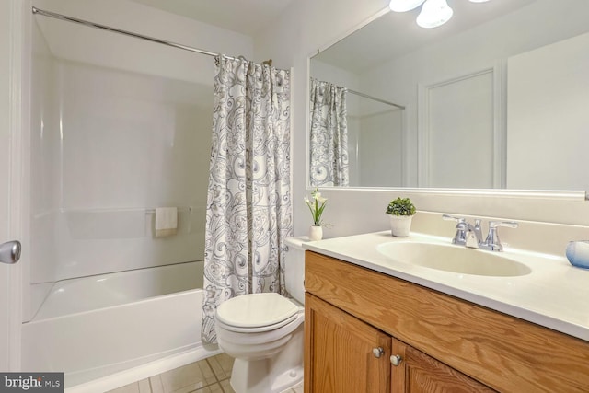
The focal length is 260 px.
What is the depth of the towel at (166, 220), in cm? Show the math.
Endpoints: (165, 207), (165, 236)
True span ≈ 25.7 cm
Span in the image = 236 − 207 = 29 px
Depth = focal length × true span / span in the image = 260 × 25.7 / 29 = 230.4 cm
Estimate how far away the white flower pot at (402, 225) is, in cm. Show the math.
Endpoints: (388, 217), (413, 217)
True span ≈ 10.2 cm
Span in the image = 413 − 388 = 25 px
Depth = focal length × true span / span in the image = 260 × 10.2 / 25 = 106.1 cm
